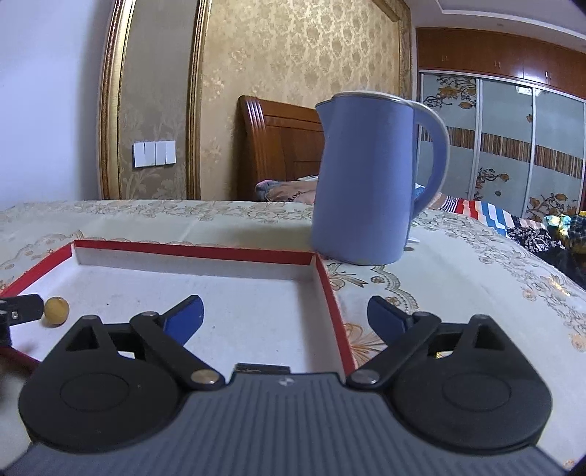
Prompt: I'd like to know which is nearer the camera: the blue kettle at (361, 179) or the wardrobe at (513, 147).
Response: The blue kettle.

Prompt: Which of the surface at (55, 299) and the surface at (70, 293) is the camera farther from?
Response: The surface at (70, 293).

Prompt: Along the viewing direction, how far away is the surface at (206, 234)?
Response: ~17 inches.

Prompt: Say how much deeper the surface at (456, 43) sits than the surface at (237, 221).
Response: ~73 inches.

